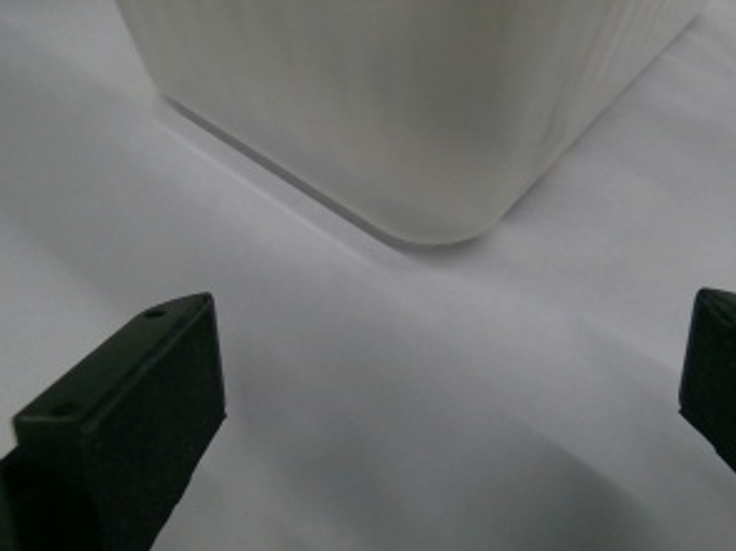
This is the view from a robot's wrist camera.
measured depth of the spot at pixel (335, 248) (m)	0.148
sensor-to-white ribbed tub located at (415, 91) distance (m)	0.102
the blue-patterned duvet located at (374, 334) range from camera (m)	No blue-patterned duvet in this image.
